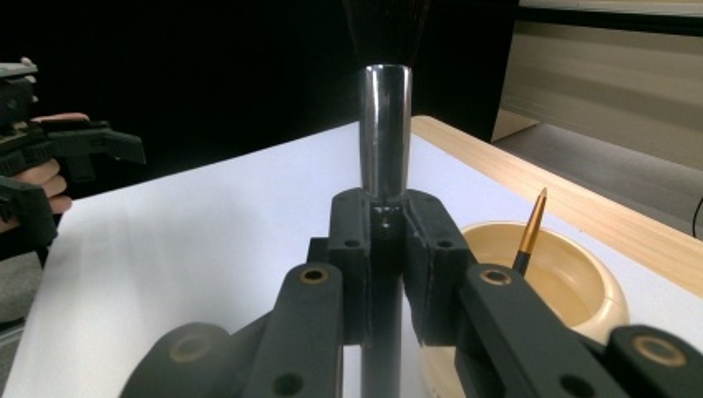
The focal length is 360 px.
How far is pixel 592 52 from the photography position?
4.152ft

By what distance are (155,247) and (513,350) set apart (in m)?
0.419

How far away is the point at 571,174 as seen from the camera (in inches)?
60.56

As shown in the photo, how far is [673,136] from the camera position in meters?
1.152

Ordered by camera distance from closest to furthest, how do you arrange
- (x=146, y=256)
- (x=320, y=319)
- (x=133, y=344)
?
(x=320, y=319)
(x=133, y=344)
(x=146, y=256)

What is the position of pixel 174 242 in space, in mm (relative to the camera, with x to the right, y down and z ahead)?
(-195, 50, 397)

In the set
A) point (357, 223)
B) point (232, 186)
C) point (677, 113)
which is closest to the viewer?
point (357, 223)

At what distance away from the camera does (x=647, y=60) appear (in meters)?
1.143

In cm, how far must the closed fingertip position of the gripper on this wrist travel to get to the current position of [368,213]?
2.8

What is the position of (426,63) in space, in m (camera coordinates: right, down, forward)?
(0.222, -0.392, 1.051)

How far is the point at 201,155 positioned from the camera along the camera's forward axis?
772mm

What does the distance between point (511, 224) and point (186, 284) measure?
0.955ft

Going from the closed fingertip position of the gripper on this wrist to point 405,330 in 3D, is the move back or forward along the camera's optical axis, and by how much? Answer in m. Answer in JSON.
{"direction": "forward", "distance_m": 0.166}

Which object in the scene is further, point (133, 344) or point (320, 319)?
point (133, 344)

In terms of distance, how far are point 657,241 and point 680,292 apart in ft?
0.305

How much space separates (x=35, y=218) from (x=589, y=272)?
0.352 metres

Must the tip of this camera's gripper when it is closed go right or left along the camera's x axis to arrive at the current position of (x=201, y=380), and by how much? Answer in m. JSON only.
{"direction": "left", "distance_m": 0.029}

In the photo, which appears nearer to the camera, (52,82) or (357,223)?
(357,223)

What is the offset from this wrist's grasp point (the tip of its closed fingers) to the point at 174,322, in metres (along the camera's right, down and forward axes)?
(-0.159, 0.100, 0.193)

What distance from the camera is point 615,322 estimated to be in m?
0.162

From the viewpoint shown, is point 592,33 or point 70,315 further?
point 592,33

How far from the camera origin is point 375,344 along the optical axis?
0.293 ft

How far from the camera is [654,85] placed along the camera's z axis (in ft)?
3.773

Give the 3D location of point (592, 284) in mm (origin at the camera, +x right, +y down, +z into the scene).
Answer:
(128, 46, 189)

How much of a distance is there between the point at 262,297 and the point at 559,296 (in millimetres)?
232

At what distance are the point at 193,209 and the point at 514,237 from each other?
0.374 metres

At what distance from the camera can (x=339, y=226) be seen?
81 millimetres
